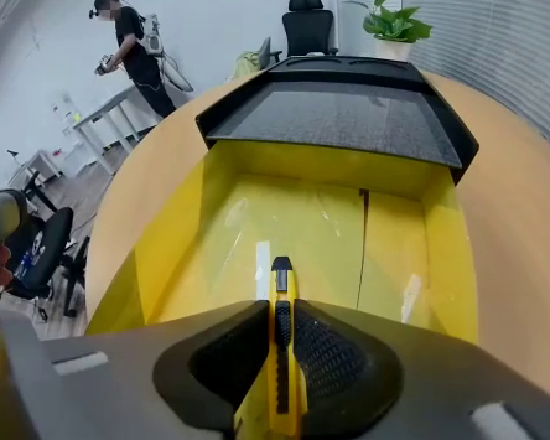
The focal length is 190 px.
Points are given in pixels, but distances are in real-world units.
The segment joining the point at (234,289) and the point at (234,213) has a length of 6.5cm.
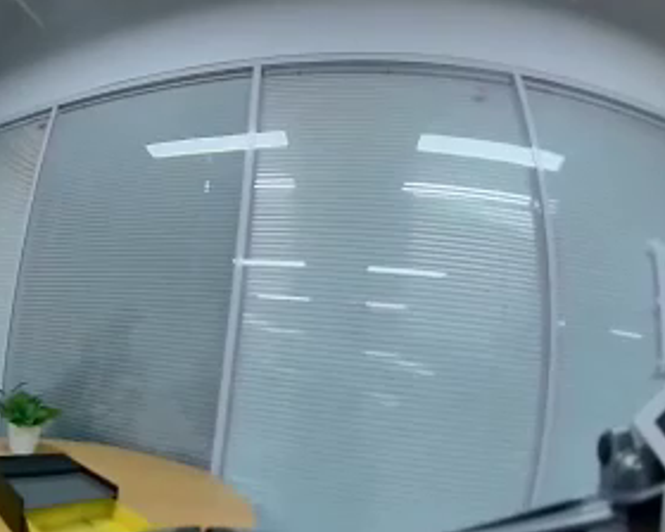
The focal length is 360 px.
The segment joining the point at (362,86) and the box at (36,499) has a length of 174.6cm.
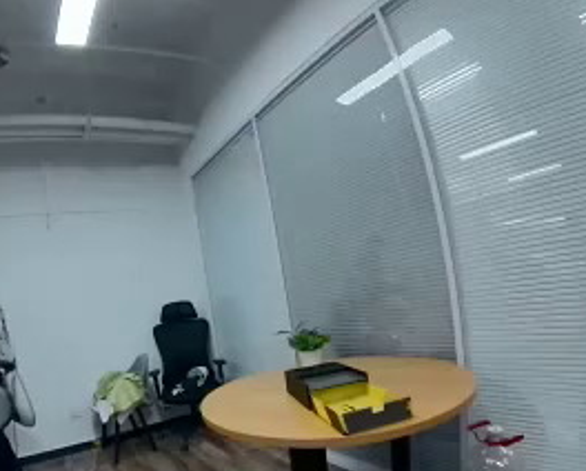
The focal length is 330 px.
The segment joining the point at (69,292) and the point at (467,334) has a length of 284.6cm.
